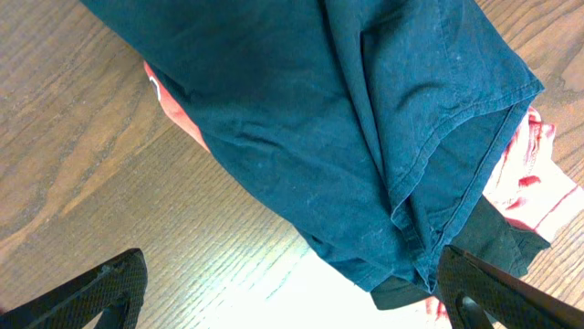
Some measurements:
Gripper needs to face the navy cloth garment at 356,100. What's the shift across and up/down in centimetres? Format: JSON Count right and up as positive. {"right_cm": 5, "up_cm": 2}
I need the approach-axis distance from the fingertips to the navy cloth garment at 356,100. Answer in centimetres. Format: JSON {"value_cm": 14}
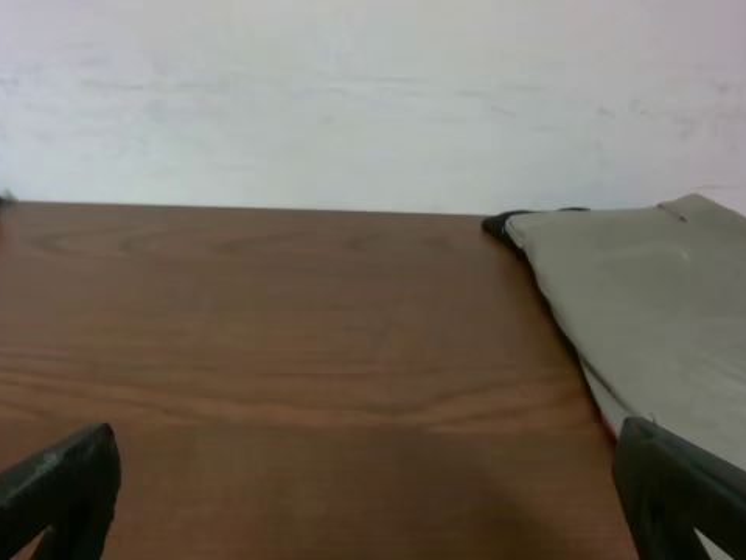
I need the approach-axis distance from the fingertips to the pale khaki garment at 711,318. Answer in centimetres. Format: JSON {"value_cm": 29}
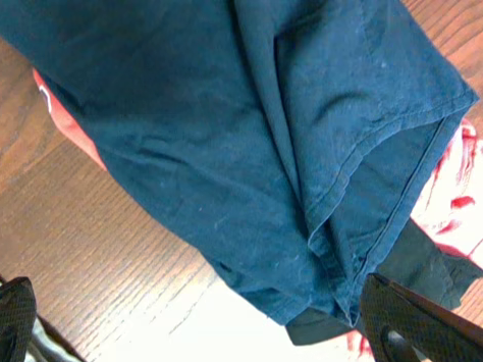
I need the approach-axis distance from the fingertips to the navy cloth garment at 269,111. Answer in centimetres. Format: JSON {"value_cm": 14}
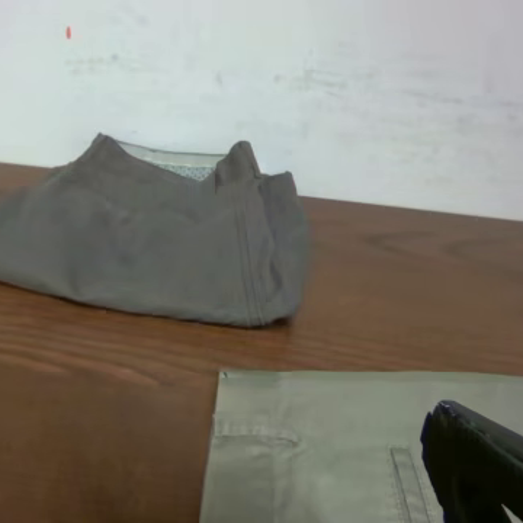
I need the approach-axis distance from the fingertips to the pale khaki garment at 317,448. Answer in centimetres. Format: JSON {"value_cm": 14}
